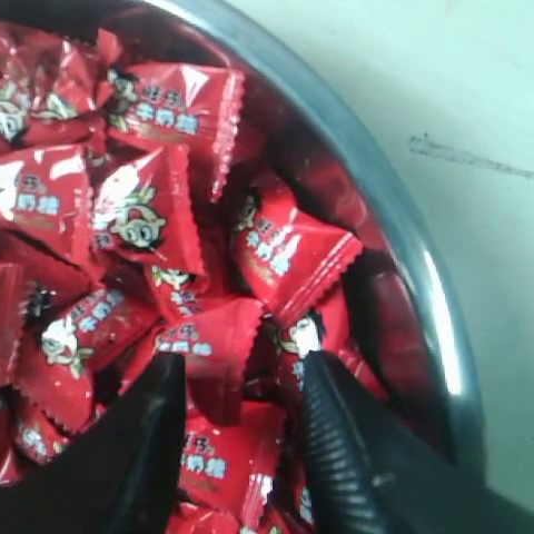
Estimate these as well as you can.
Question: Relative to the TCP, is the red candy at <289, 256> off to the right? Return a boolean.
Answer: True

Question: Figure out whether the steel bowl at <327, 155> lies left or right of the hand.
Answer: right

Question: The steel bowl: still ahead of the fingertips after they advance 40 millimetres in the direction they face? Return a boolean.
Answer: False

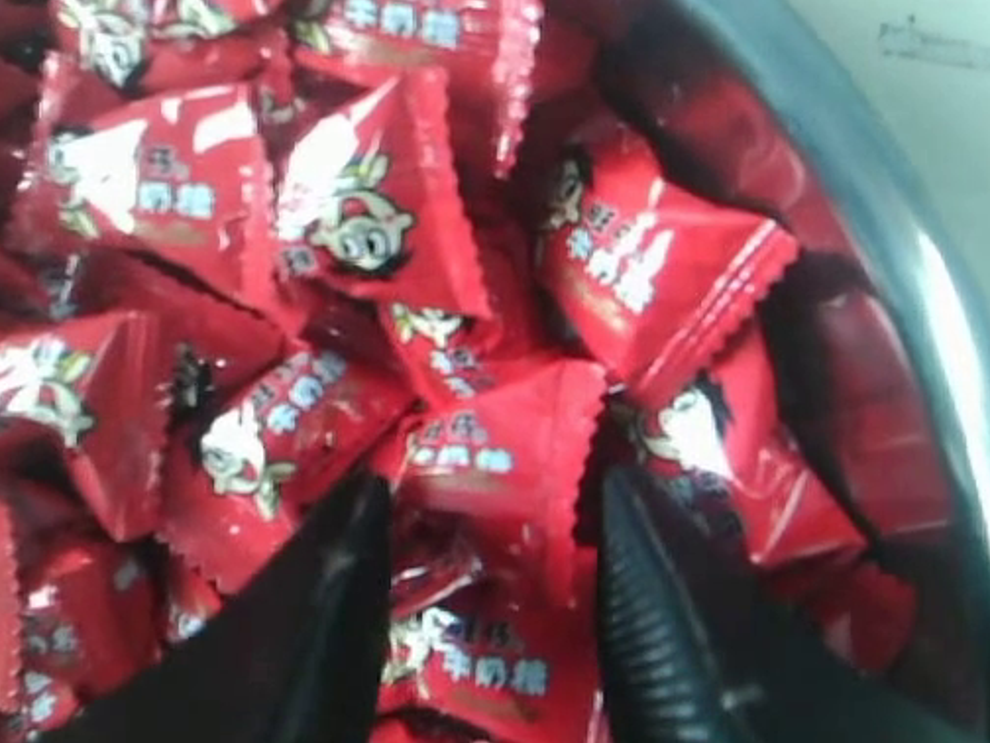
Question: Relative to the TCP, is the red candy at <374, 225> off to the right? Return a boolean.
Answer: False

